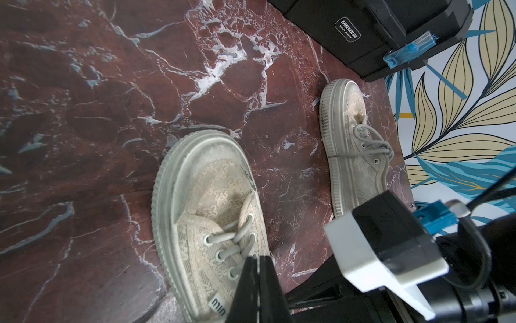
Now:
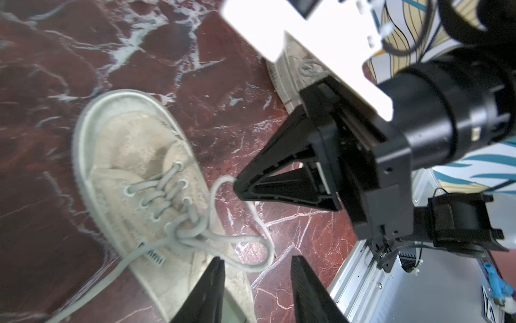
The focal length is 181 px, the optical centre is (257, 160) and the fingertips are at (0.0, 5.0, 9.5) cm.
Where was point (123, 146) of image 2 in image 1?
[206, 189]
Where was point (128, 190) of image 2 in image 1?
[207, 240]
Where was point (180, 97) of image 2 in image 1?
[245, 134]
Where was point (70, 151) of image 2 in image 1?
[150, 180]
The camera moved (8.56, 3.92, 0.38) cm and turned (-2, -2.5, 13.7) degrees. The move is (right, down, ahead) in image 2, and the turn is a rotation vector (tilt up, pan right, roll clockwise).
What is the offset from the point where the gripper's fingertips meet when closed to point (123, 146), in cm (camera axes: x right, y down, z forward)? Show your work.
Same point in image 1: (206, 189)
Lens distortion: small
Without the rotation = (206, 189) rotated by (2, 2.5, -13.7) degrees = (222, 192)
Parallax in x = 222 - 123 = 99 px
Pixels from centre = 222 - 257 = -35 px
Depth = (focal length × move right - pixels from centre × move ahead) / parallax = (181 × 8.56 - (-35) × 0.38) / 99 = (1549.36 - (-13.3)) / 99 = 1562.66 / 99 = 15.8 cm
Right of the camera = (x - centre x) × depth / focal length = (123 - 257) × 15.8 / 181 = -11.7 cm
Down from the camera = (y - centre y) × depth / focal length = (146 - 160) × 15.8 / 181 = -1.2 cm
From the fingertips = (right, down, depth) - fingertips = (-11.7, -1.2, 15.8) - (0.0, 5.0, 9.5) = (-11.7, -6.2, 6.3) cm
Is that point where the fingertips would close? no
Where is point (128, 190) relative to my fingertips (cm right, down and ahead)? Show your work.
Same point in image 1: (207, 240)
Lens distortion: small
Without the rotation = (207, 240) rotated by (2, 2.5, -13.7) degrees = (235, 240)
Parallax in x = 235 - 128 = 107 px
Pixels from centre = 235 - 257 = -22 px
Depth = (focal length × move right - pixels from centre × move ahead) / parallax = (181 × 8.56 - (-22) × 0.38) / 107 = (1549.36 - (-8.36)) / 107 = 1557.72 / 107 = 14.6 cm
Right of the camera = (x - centre x) × depth / focal length = (128 - 257) × 14.6 / 181 = -10.4 cm
Down from the camera = (y - centre y) × depth / focal length = (190 - 160) × 14.6 / 181 = 2.4 cm
From the fingertips = (right, down, depth) - fingertips = (-10.4, 2.4, 14.6) - (0.0, 5.0, 9.5) = (-10.4, -2.6, 5.1) cm
Is that point where the fingertips would close? no
